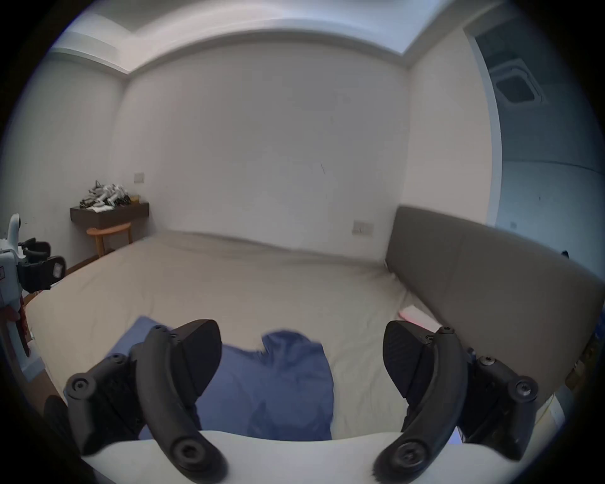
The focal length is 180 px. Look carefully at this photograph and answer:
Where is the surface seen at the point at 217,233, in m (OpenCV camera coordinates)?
(-0.715, -0.075, 1.394)

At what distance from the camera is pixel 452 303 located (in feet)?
1.965

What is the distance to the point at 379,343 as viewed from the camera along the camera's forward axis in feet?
1.810

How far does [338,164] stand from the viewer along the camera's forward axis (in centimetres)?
124.5

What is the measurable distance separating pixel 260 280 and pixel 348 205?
2.838 feet

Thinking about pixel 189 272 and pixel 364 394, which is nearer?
pixel 364 394

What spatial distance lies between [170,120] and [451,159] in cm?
218.9

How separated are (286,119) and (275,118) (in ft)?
0.283

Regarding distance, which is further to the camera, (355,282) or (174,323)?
(355,282)

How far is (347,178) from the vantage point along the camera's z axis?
1.272 meters

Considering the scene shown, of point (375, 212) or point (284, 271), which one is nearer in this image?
point (284, 271)

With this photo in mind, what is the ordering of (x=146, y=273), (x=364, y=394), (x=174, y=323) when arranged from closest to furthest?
(x=364, y=394), (x=174, y=323), (x=146, y=273)

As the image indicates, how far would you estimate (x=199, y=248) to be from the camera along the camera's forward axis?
1.121 m

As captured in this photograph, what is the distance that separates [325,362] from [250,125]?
4.960ft

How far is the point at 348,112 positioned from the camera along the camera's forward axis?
1118mm

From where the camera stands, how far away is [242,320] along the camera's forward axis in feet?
1.935

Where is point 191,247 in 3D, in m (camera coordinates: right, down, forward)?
(-0.787, 0.037, 1.106)

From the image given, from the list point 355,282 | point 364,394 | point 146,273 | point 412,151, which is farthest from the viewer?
point 412,151

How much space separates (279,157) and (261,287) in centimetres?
94.1

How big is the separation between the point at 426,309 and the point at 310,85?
1721mm

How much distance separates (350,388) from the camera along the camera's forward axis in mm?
373

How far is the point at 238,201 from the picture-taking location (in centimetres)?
132.3

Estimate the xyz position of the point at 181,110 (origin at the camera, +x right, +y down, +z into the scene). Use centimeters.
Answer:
(-109.0, -117.8, 106.3)
